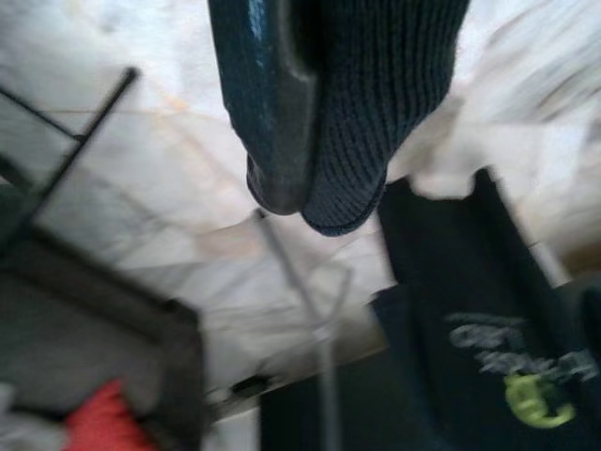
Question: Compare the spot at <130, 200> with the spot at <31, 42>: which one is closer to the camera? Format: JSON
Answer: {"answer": "spot at <31, 42>"}

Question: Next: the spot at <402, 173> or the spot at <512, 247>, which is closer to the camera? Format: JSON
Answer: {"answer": "spot at <512, 247>"}

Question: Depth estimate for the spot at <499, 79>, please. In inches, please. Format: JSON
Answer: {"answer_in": 31.8}

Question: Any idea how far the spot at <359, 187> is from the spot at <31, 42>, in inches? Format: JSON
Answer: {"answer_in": 35.4}

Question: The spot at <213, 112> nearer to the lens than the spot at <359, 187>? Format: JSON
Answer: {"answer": false}

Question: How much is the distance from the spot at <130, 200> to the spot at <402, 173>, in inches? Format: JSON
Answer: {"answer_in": 27.3}

